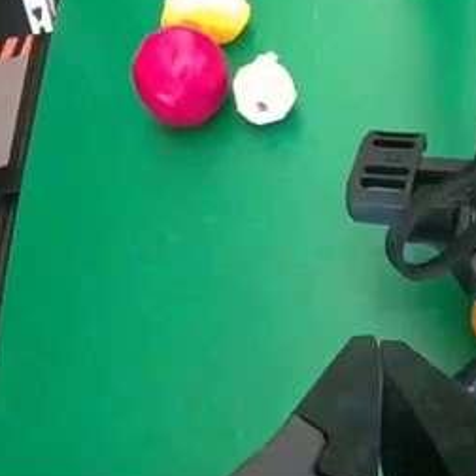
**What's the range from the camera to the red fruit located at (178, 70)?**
41.3 cm.

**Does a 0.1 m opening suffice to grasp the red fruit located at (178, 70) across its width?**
Yes.

